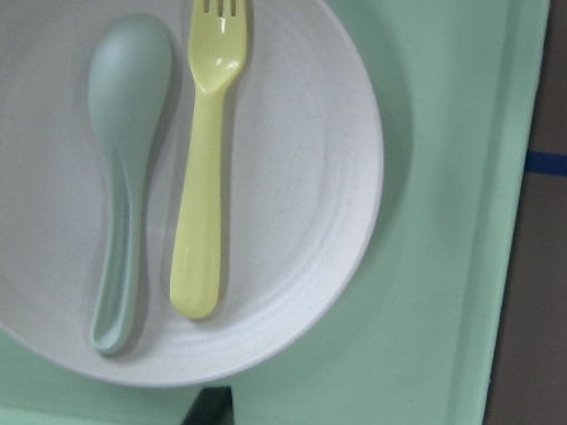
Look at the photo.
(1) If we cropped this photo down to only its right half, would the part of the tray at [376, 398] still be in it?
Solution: yes
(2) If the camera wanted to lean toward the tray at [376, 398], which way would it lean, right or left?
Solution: right
